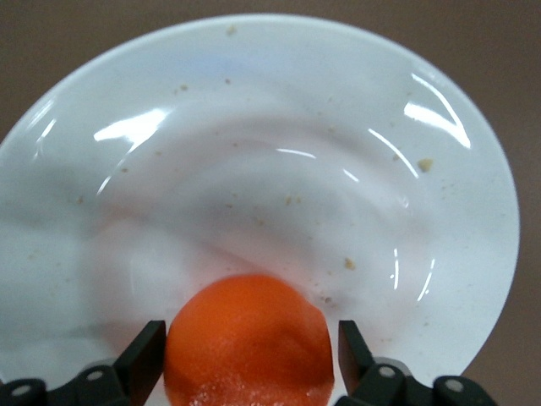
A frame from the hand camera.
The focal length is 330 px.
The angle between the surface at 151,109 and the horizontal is 20°.
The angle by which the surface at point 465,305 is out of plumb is 72°.
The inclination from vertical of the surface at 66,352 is 62°.
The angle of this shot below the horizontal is 67°.
